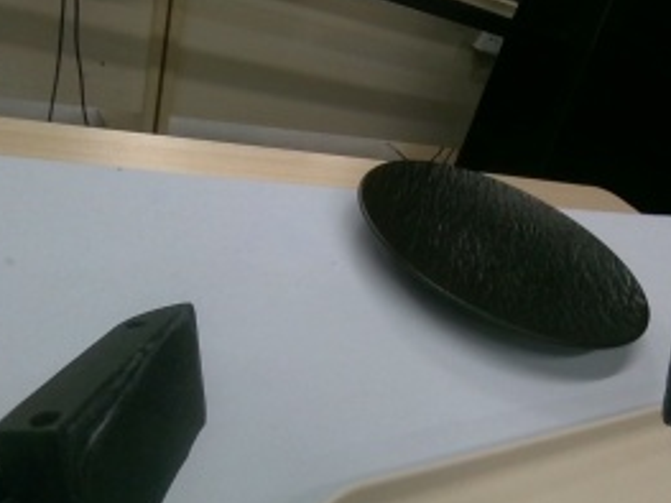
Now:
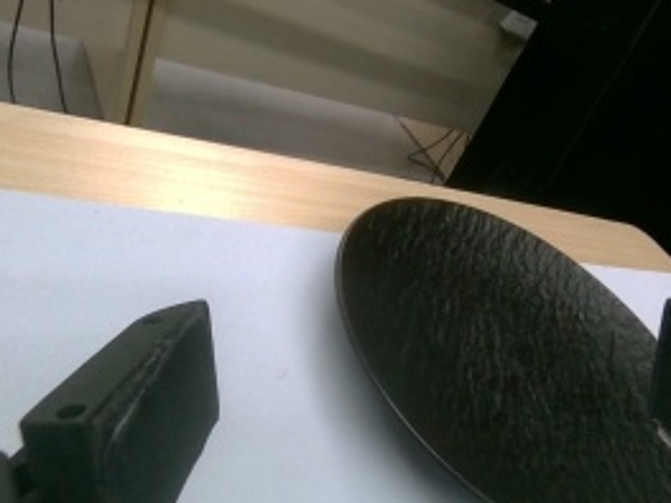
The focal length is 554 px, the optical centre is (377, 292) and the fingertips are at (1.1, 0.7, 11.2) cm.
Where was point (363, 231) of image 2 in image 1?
[371, 179]
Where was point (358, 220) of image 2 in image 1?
[366, 176]
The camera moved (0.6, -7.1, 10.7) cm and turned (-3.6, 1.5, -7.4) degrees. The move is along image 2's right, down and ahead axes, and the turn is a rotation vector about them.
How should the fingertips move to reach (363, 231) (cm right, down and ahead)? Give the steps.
Match in image 1: (371, 179)
Lens distortion: small
Corrected for the turn = (371, 179) rotated by (3.6, -1.5, 7.4) degrees = (373, 142)
Shift in y = 142 − 231 = -89 px
Pixels from centre = 142 − 292 = -150 px
Depth = (focal length × move down − pixels from centre × move ahead) / shift = (554 × (-7.1) − (-150) × 10.7) / (-89) = (-3933.4 − (-1605)) / (-89) = -2328.4 / (-89) = 26.2 cm
Right of the camera = (x − centre x) × depth / focal length = (363 − 377) × 26.2 / 554 = -0.7 cm
Down from the camera = (y − centre y) × depth / focal length = (231 − 292) × 26.2 / 554 = -2.9 cm
From the fingertips = (right, down, depth) − fingertips = (-0.7, -2.9, 26.2) − (1.1, 0.7, 11.2) = (-1.8, -3.6, 15.0) cm
Between the fingers? no
